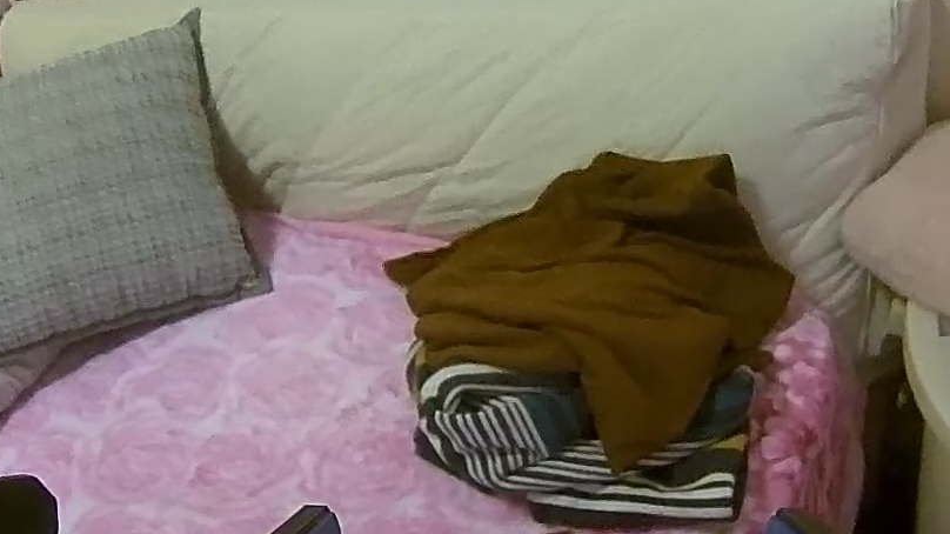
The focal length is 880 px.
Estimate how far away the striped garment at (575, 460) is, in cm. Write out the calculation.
Actual span ≈ 10.9 cm
Opposite edges: (571, 524), (580, 383)
Span in pixels = sqrt((580 - 571)^2 + (524 - 383)^2) = 141 px
Depth = focal length * actual span / span in pixels = 880 * 10.9 / 141 = 68.0 cm
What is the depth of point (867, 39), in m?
0.73
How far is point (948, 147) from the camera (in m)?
0.78
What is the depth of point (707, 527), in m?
0.64
